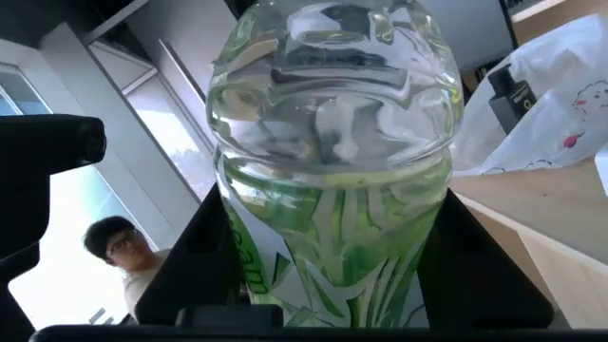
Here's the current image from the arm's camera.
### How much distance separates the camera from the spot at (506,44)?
83.6 centimeters

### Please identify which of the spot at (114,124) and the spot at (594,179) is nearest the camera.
The spot at (594,179)

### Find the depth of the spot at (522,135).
45.2 centimeters

